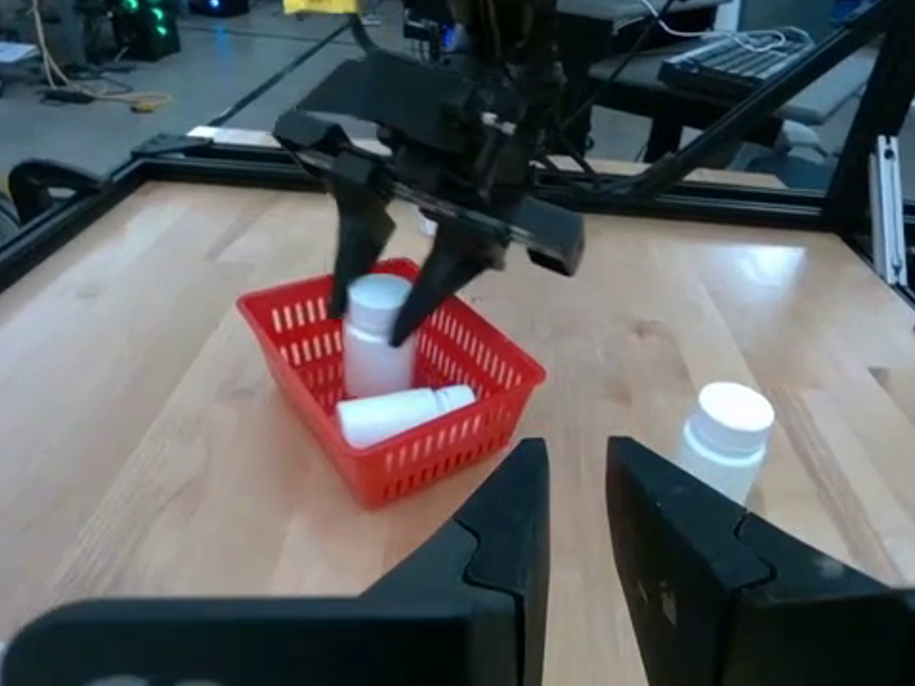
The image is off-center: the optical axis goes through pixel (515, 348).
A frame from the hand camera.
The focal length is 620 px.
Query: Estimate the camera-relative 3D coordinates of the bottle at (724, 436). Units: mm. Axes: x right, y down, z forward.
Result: (96, 40, 284)
